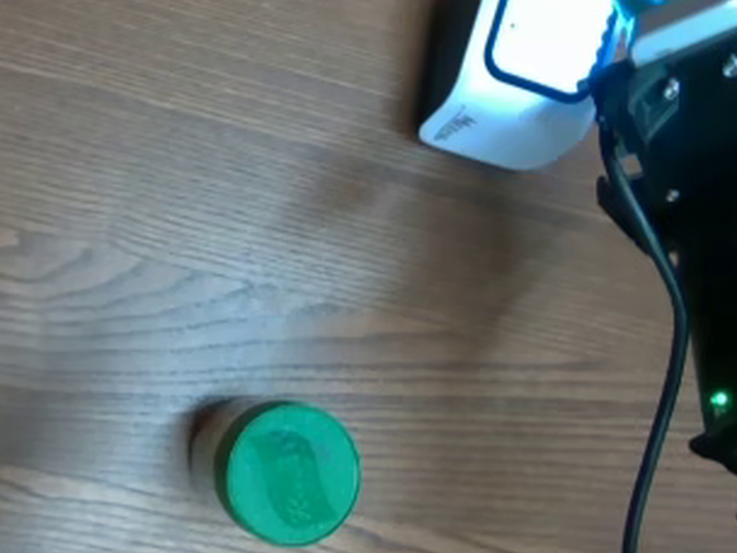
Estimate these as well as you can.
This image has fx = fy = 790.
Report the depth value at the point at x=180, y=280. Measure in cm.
43.8 cm
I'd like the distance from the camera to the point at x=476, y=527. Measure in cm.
49.4 cm
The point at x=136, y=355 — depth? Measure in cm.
42.3 cm
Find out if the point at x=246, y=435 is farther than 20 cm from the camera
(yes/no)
yes
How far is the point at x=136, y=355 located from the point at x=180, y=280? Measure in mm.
49 mm
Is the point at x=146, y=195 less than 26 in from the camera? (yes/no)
yes
